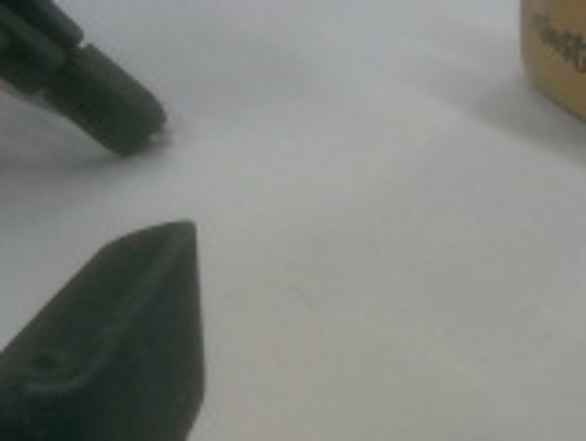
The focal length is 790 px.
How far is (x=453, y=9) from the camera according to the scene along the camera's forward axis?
0.370m

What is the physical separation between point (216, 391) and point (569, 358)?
9.8 centimetres

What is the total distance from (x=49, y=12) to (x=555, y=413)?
0.225 metres

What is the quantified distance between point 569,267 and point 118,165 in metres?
0.180

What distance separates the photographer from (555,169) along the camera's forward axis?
0.267 meters

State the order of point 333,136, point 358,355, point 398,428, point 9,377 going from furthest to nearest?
point 333,136 > point 358,355 > point 398,428 > point 9,377

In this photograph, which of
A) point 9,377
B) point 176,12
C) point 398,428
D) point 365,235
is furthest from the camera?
point 176,12

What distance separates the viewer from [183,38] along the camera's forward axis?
0.397m

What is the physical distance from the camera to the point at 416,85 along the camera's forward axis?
32.4cm

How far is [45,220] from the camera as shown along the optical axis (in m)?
0.302

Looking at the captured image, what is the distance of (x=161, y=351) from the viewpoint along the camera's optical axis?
8.8cm

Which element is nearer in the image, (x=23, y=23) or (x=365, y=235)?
(x=365, y=235)

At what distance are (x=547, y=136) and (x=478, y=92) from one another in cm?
4.1

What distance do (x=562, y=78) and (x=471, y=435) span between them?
0.141 meters

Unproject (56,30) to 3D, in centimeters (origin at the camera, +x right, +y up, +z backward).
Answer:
(-8.5, 6.9, -29.8)

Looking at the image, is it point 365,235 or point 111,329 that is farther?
point 365,235

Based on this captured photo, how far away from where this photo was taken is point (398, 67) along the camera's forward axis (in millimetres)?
339

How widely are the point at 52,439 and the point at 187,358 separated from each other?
27mm

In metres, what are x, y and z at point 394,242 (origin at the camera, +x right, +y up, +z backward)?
(0.034, -0.007, -0.256)

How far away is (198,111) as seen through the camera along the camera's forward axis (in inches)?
13.41

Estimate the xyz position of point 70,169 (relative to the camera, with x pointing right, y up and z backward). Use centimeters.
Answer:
(-8.7, 2.0, -32.4)

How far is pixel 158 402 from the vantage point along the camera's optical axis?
3.40 inches
